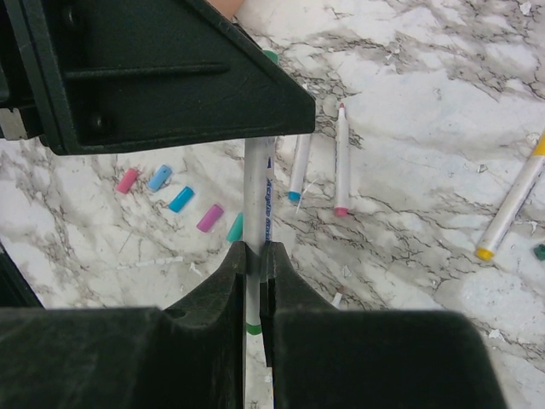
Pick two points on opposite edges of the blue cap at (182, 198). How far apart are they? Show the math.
True size ≈ 3.2 cm
Opposite edges: (171, 210), (191, 189)
Size in the image = √((191 − 171)² + (210 − 189)²) = 29 px
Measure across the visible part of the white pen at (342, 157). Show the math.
True size ≈ 10.9 cm
Opposite edges: (341, 216), (344, 106)
Size in the image = √((344 − 341)² + (216 − 106)²) = 110 px
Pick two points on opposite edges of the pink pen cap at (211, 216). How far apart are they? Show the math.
True size ≈ 3.1 cm
Opposite edges: (200, 230), (219, 207)
Size in the image = √((219 − 200)² + (230 − 207)²) = 30 px
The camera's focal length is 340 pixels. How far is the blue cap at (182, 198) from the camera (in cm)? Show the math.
Depth = focal length × true size ÷ size in the image = 340 × 3.2 ÷ 29 = 37.5 cm
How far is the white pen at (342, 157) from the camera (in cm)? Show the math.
Depth = focal length × true size ÷ size in the image = 340 × 10.9 ÷ 110 = 33.7 cm
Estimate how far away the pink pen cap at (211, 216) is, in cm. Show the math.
Depth = focal length × true size ÷ size in the image = 340 × 3.1 ÷ 30 = 35.1 cm
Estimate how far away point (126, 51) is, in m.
0.11
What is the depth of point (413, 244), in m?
0.29
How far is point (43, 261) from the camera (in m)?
0.43
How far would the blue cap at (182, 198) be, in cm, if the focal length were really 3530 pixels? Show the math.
Depth = focal length × true size ÷ size in the image = 3530 × 3.2 ÷ 29 = 389.5 cm
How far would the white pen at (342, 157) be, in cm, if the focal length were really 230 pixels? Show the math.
Depth = focal length × true size ÷ size in the image = 230 × 10.9 ÷ 110 = 22.8 cm
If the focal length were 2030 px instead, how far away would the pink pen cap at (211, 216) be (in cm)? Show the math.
Depth = focal length × true size ÷ size in the image = 2030 × 3.1 ÷ 30 = 209.8 cm
